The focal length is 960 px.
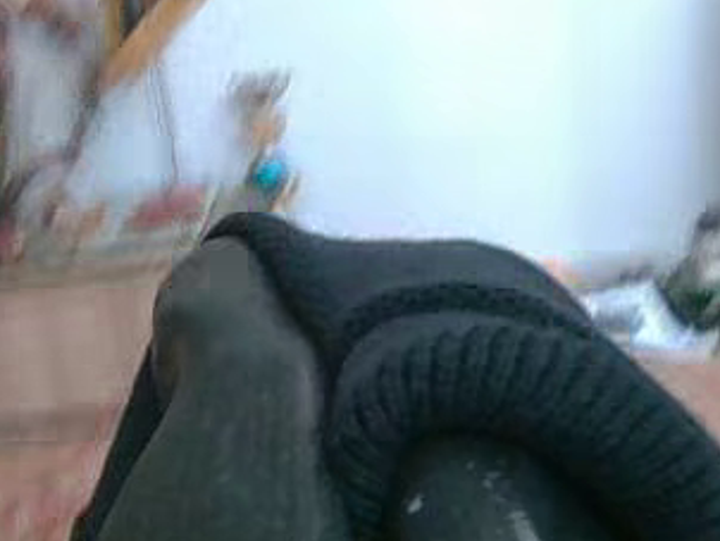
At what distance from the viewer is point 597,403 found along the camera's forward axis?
2.59 inches

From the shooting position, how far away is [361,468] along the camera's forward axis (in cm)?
6.6

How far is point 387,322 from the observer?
71mm

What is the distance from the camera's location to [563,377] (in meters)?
0.065

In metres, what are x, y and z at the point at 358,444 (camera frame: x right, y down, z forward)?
(0.000, 0.012, 0.066)

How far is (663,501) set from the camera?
66 millimetres

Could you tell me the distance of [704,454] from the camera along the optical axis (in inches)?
2.66

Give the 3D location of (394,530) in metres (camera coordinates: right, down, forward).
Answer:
(0.002, 0.017, 0.064)

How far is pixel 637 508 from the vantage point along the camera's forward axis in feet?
0.220

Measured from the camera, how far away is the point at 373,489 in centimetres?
6.6

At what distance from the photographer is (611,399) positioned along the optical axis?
0.066 metres
